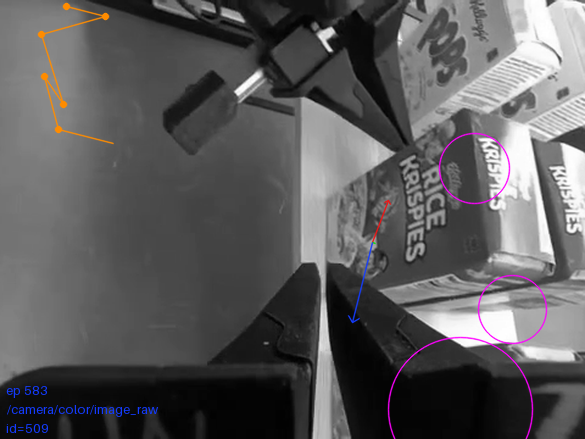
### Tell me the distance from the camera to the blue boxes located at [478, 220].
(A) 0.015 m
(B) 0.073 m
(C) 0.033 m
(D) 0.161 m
(D)

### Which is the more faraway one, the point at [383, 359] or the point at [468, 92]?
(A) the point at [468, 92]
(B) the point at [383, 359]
(A)

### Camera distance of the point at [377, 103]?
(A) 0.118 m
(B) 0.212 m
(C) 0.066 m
(B)

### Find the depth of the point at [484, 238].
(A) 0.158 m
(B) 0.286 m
(A)

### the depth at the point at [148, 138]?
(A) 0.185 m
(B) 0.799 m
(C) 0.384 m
(C)

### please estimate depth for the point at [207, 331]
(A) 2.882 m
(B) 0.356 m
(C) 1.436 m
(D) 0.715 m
(B)

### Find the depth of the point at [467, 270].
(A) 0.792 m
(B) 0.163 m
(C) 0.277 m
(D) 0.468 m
(B)

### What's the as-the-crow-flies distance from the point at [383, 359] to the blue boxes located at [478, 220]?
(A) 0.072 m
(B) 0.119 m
(B)

